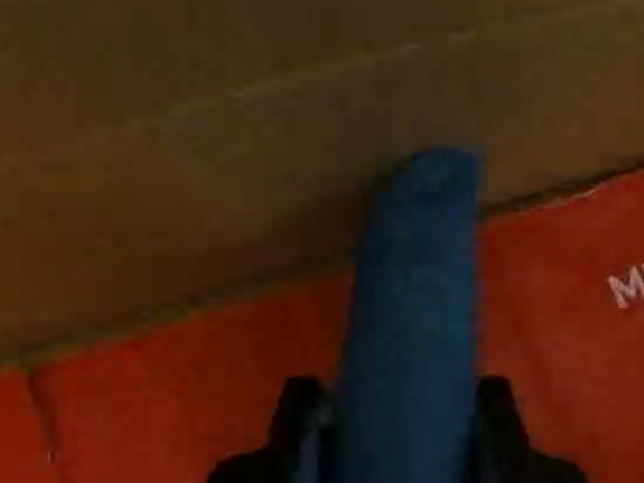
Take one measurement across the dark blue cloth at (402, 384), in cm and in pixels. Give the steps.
Actual size ≈ 2.1 cm
Edge pixels: (338, 382), (474, 387)
Apparent size = √((474 - 338)² + (387 - 382)²) = 136 px
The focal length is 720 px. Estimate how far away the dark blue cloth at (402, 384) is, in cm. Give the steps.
Depth = focal length × actual size / apparent size = 720 × 2.1 / 136 = 11.1 cm
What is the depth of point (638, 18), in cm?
9.3
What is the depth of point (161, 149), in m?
0.083
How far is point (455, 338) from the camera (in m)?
0.112
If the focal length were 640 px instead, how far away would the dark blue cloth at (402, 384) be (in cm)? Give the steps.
Depth = focal length × actual size / apparent size = 640 × 2.1 / 136 = 9.9 cm
